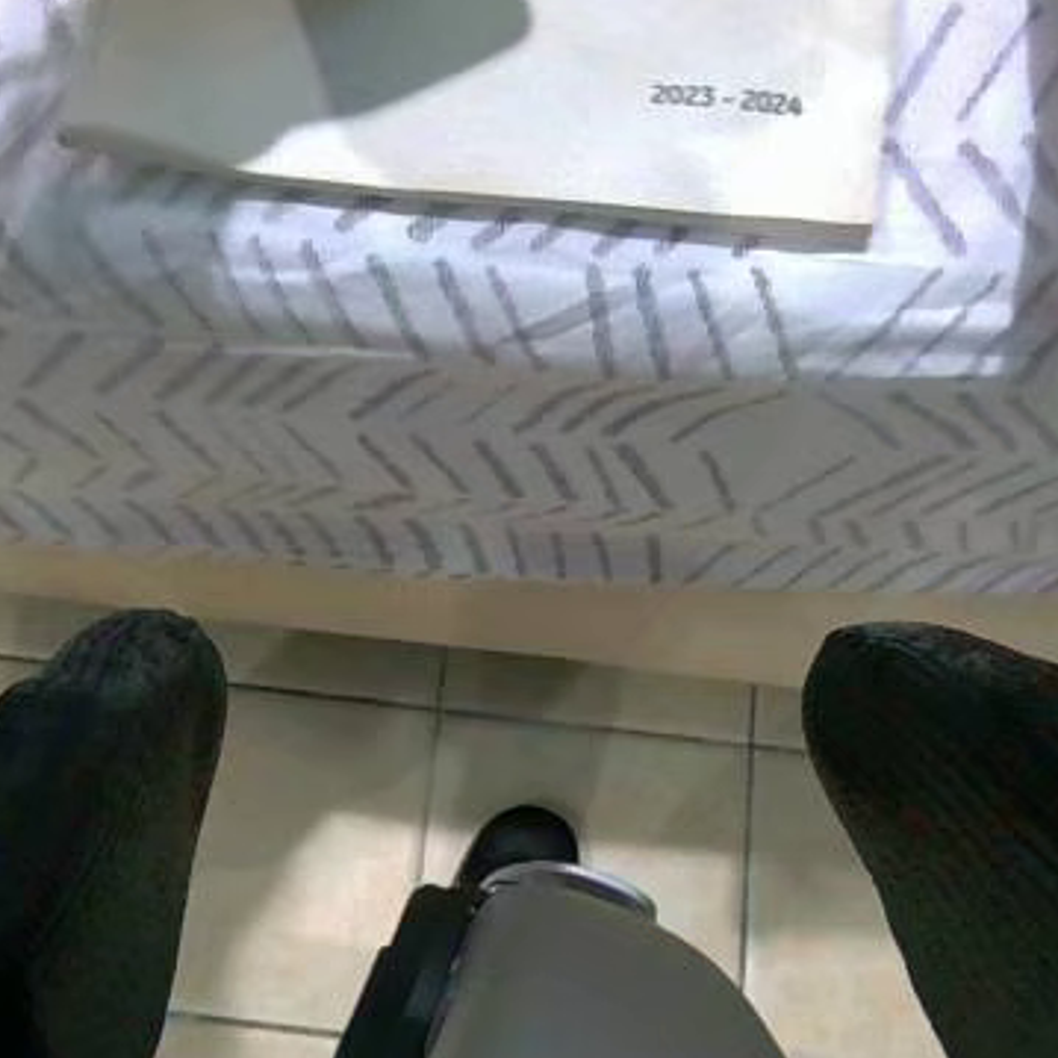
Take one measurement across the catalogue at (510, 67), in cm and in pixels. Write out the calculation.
True span ≈ 19.6 cm
Edge pixels: (75, 67), (894, 67)
Span in the image = 894 - 75 = 819 px
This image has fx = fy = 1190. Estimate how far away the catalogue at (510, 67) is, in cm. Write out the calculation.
Depth = focal length · true span / span in the image = 1190 · 19.6 / 819 = 28.5 cm
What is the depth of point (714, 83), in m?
0.279
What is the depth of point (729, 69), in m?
0.280
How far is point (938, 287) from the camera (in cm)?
28.8
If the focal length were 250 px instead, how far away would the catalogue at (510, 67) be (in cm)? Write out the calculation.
Depth = focal length · true span / span in the image = 250 · 19.6 / 819 = 6.0 cm
